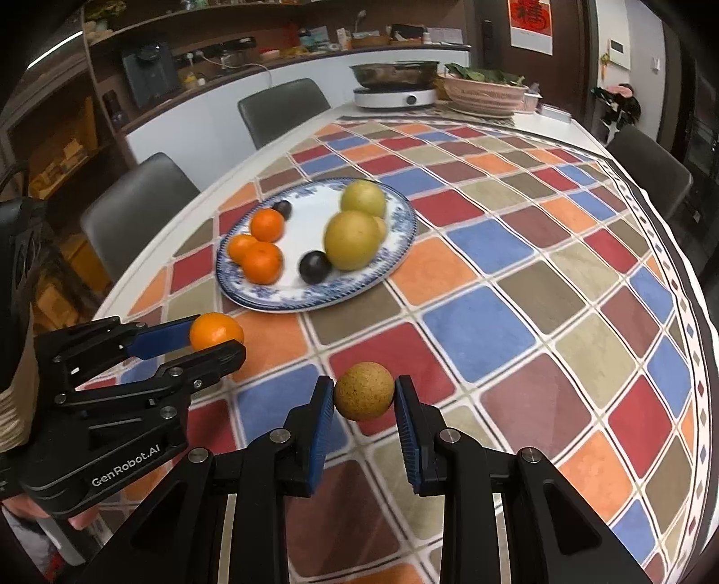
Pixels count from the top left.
The depth of the surface at (463, 526) is 44 mm.
The surface at (166, 437) is at a depth of 74 mm.
In the depth comparison of the surface at (537, 101) and the surface at (141, 302), the closer one is the surface at (141, 302).
From where the picture was taken, the surface at (560, 264) is about 223 mm away.
The scene depth at the surface at (185, 192) is 689 mm.
